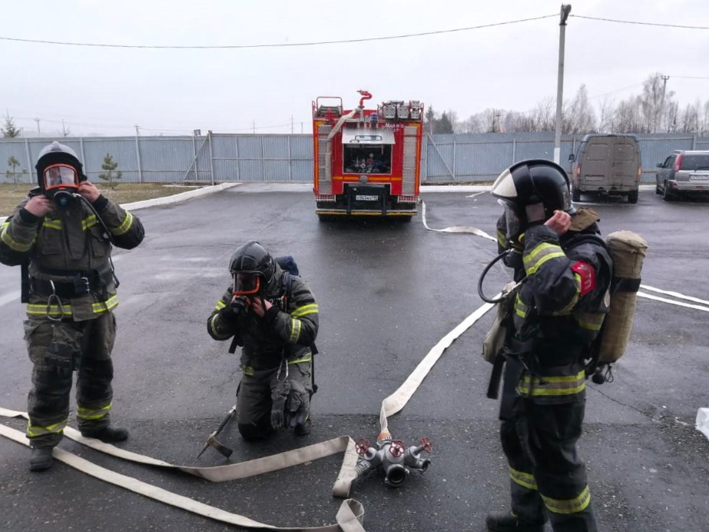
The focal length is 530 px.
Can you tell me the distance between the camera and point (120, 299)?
7041mm

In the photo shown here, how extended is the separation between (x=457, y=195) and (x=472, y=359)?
1704 cm

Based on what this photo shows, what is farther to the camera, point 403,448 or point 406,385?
point 406,385

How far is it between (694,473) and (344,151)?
36.6ft

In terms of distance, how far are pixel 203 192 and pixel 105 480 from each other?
65.6 feet

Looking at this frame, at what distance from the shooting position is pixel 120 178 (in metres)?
26.1

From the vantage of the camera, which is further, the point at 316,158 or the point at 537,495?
the point at 316,158

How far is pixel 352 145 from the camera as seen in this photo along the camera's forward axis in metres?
13.3

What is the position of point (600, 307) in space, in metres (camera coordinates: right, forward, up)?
(1.06, 2.31, -0.18)

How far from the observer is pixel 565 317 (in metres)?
2.39

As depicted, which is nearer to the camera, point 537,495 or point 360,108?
point 537,495

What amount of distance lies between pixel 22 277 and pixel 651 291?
7.33 metres

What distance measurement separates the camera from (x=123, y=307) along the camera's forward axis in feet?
22.1

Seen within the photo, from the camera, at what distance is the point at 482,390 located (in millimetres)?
4421

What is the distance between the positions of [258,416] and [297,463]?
44cm

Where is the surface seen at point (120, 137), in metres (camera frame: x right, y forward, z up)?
(-11.69, 26.63, 6.39)

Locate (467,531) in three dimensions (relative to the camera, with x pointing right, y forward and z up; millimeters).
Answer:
(585, 2777, -1374)

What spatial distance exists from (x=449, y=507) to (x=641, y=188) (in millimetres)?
24083

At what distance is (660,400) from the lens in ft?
13.8

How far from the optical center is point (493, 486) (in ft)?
10.3

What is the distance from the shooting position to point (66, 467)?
335 centimetres

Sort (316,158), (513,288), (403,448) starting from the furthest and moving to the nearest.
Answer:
(316,158)
(403,448)
(513,288)

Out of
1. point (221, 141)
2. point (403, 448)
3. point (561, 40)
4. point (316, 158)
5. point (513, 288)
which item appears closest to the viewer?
point (513, 288)
